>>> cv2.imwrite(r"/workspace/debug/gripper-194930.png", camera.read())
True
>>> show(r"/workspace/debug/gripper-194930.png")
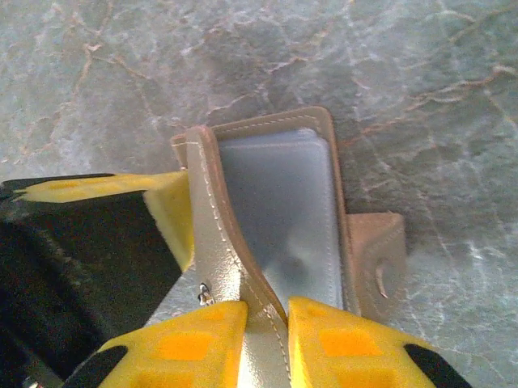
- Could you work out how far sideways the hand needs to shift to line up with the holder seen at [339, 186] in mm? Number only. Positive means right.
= +26
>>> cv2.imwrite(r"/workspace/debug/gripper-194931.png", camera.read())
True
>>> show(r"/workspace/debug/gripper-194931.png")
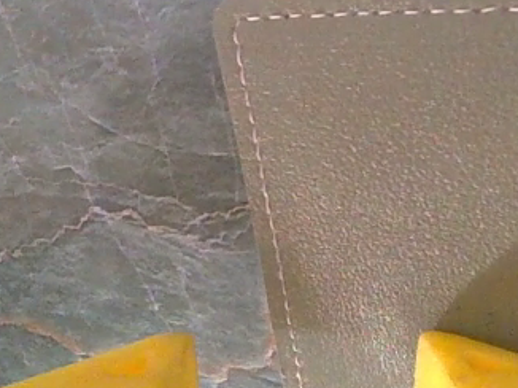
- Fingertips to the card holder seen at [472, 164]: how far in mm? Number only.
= 39
